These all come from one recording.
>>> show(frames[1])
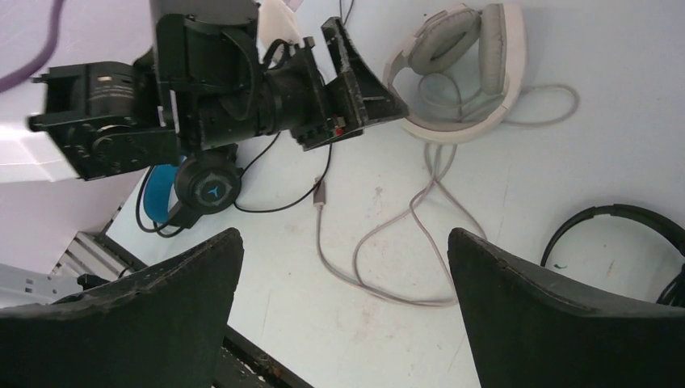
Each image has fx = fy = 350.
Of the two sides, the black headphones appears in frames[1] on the right.
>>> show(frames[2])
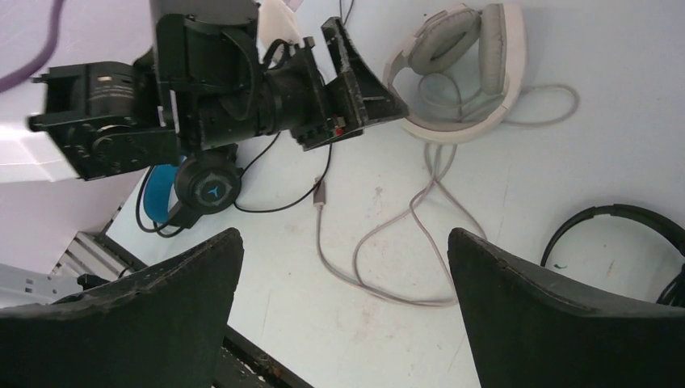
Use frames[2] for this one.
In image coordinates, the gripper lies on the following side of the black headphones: left.
